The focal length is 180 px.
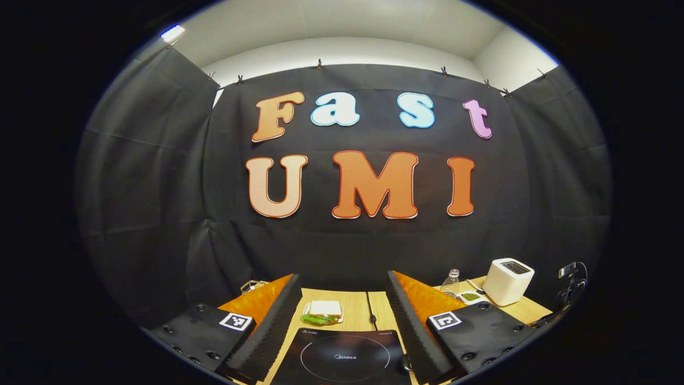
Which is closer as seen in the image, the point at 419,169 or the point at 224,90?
the point at 419,169

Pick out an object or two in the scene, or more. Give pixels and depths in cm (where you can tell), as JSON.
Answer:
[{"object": "cooktop", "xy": [345, 358]}, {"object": "plate", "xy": [341, 318], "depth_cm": 46.3}]

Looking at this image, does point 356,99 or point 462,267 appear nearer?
point 462,267

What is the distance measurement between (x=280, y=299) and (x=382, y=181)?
66.7 cm

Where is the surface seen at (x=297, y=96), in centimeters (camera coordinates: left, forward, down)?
(25.1, 86.6, -62.1)

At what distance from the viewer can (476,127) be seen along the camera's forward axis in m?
0.69

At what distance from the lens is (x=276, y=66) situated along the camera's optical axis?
3.678 ft

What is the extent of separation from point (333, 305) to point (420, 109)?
103.6 cm

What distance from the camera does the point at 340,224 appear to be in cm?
73.8

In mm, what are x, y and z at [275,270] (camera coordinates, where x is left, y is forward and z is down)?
(329, 777, 442)

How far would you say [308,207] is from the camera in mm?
755

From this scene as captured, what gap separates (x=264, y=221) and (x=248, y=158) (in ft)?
1.21

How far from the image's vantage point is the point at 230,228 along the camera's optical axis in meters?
0.78

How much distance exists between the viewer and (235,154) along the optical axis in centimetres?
82.7

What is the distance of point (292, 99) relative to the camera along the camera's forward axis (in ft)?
2.83

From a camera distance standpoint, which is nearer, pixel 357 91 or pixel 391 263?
pixel 391 263

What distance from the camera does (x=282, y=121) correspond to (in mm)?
832

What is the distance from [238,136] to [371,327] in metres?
1.17
